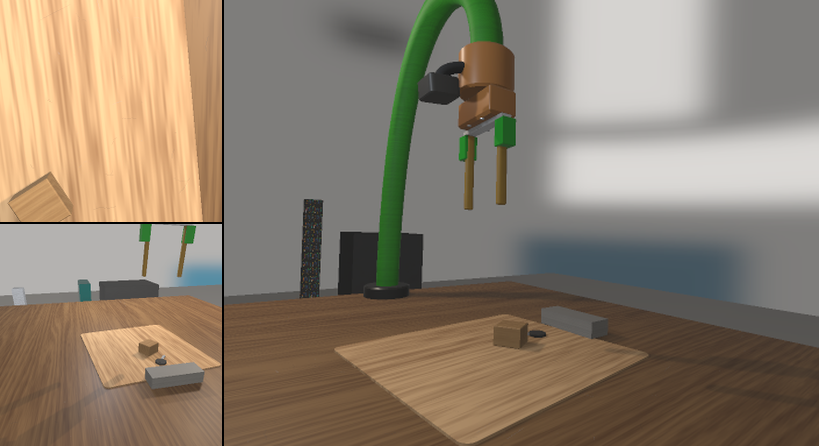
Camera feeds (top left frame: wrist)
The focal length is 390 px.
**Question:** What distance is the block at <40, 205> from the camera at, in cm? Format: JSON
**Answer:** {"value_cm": 27.4}

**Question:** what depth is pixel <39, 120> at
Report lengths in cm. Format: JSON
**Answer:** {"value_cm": 29.5}

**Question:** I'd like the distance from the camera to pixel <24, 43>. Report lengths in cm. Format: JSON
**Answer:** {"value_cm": 29.1}

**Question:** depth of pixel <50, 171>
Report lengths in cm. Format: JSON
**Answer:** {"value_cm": 29.5}

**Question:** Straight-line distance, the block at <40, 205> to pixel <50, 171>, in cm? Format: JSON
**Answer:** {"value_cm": 3.0}

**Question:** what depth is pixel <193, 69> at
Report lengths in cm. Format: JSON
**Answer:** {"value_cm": 30.0}

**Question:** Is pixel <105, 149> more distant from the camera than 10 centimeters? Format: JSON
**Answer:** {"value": true}

